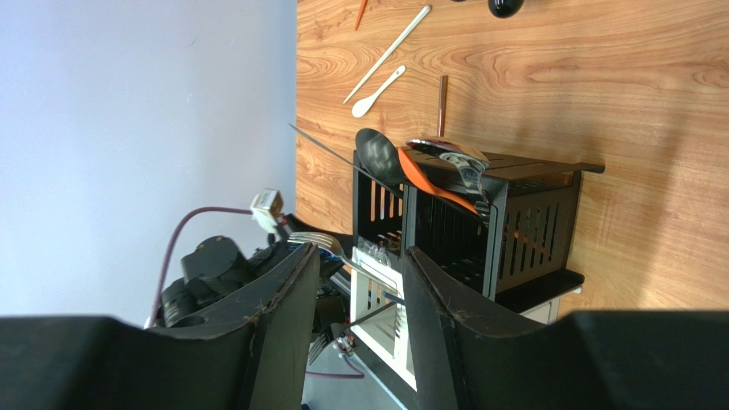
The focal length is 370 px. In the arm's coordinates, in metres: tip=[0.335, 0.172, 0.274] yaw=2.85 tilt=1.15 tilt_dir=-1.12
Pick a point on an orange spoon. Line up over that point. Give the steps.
Orange spoon: at (413, 172)
Going straight down, the gripper lands at: (633, 197)
Offset right in the picture ≈ -0.079 m
Offset up in the picture ≈ 0.022 m
Picture right, in the arm's axes = (cos(yaw), sin(yaw)) = (cos(2.85), sin(2.85)) = (-0.958, 0.287)
Picture up, in the arm's axes = (-sin(yaw), cos(yaw)) = (-0.287, -0.958)
Move = offset right × picture right + offset up × picture up = -0.079 × (-0.958, 0.287) + 0.022 × (-0.287, -0.958) = (0.069, -0.044) m
Target = tip + move = (0.335, 0.172) + (0.069, -0.044) = (0.404, 0.128) m
Distance to move = √(0.069² + (-0.044)²) = 0.082 m
Lined up before moving (within 0.02 m)? 0.082 ≥ 0.02, so no
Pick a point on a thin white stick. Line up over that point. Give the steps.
Thin white stick: at (401, 37)
Going straight down, the gripper lands at: (633, 197)
Offset right in the picture ≈ -0.280 m
Offset up in the picture ≈ 0.189 m
Picture right, in the arm's axes = (cos(yaw), sin(yaw)) = (cos(2.85), sin(2.85)) = (-0.958, 0.287)
Picture up, in the arm's axes = (-sin(yaw), cos(yaw)) = (-0.287, -0.958)
Move = offset right × picture right + offset up × picture up = -0.280 × (-0.958, 0.287) + 0.189 × (-0.287, -0.958) = (0.214, -0.261) m
Target = tip + move = (0.335, 0.172) + (0.214, -0.261) = (0.549, -0.089) m
Distance to move = √(0.214² + (-0.261)²) = 0.338 m
Lined up before moving (within 0.02 m)? 0.338 ≥ 0.02, so no
